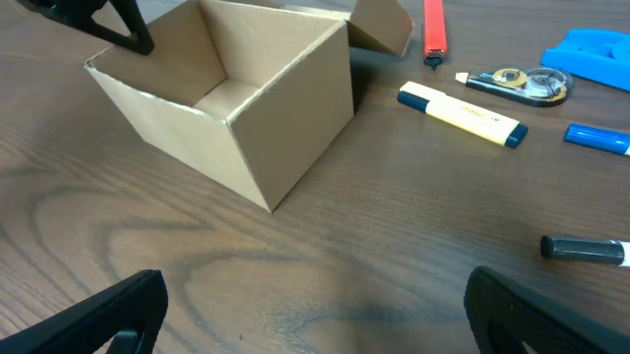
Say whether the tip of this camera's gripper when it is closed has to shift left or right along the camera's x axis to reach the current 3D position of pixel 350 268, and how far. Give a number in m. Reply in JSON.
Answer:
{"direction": "right", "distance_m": 0.027}

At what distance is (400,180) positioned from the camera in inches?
10.41

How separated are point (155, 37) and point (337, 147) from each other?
219 millimetres

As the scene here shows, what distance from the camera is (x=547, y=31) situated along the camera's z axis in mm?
364

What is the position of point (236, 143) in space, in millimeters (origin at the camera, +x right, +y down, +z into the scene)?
(-48, -21, 205)

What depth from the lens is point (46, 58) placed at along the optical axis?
55.8 cm

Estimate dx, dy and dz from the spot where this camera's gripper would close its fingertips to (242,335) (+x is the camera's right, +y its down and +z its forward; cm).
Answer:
(-4.5, 6.9, 11.1)

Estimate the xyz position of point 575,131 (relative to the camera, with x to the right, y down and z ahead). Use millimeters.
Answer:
(209, -35, 251)

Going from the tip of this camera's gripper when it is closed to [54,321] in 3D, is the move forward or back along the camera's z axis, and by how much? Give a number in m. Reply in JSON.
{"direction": "back", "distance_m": 0.031}

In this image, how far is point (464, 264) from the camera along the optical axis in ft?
0.696

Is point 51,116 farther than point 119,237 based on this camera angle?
Yes

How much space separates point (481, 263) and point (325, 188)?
0.128 meters

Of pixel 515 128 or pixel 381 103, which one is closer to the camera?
pixel 515 128

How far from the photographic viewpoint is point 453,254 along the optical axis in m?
0.217

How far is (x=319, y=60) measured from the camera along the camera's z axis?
242 millimetres

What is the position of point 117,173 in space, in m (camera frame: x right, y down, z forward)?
(-0.201, -0.002, 0.328)

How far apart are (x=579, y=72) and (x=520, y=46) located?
7.4cm

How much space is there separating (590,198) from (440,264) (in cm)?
12.2

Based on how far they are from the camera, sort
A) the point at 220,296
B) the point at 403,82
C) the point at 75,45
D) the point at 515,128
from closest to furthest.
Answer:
the point at 220,296 → the point at 515,128 → the point at 403,82 → the point at 75,45

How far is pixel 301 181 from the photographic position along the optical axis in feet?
0.924

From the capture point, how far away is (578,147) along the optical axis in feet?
0.839

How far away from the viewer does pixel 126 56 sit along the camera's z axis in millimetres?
309

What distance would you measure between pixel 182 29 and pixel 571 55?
15.43 inches

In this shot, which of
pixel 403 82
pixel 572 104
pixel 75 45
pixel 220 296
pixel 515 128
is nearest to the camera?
pixel 220 296

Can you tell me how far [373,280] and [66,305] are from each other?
0.761 ft

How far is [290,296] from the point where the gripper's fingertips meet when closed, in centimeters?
13.3
